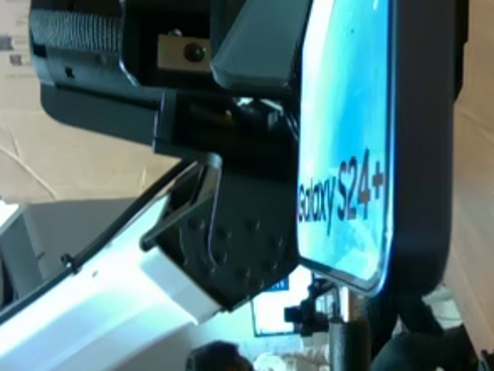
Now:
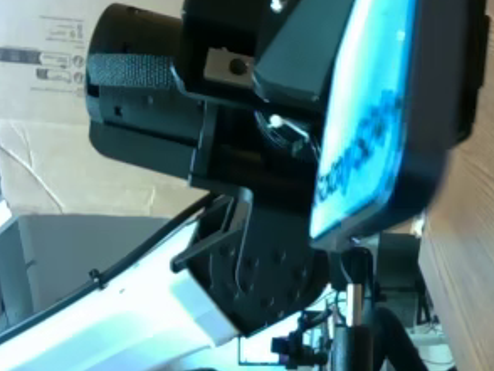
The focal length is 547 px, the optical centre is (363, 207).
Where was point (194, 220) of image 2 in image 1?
[164, 194]
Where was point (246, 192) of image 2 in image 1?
[215, 158]
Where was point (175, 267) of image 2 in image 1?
[145, 245]
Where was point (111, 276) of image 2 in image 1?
[84, 259]
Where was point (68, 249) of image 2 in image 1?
[75, 238]
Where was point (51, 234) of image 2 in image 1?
[53, 223]
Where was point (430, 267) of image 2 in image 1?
hidden
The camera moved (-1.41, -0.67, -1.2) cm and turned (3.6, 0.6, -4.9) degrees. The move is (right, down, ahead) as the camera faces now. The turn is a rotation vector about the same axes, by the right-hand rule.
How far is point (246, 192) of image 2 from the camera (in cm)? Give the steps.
Same point in image 1: (215, 158)
Lens distortion: small
Corrected for the turn = (215, 158) rotated by (-3.6, -0.6, 4.9) degrees = (213, 180)
Disparity in x = 213 − 246 = -33 px
Pixels from centre = 213 − 363 = -150 px
Depth = (focal length × move right − pixels from centre × move ahead) / disparity = (547 × (-1.41) − (-150) × (-1.2)) / (-33) = (-771.27 − 180) / (-33) = -951.27 / (-33) = 28.8 cm
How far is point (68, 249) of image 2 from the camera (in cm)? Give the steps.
Same point in image 1: (75, 238)
Lens distortion: small
Corrected for the turn = (75, 238) rotated by (-3.6, -0.6, 4.9) degrees = (63, 248)
Disparity in x = 63 − 68 = -5 px, too small to triangulate
Depth ≈ 312.3 cm
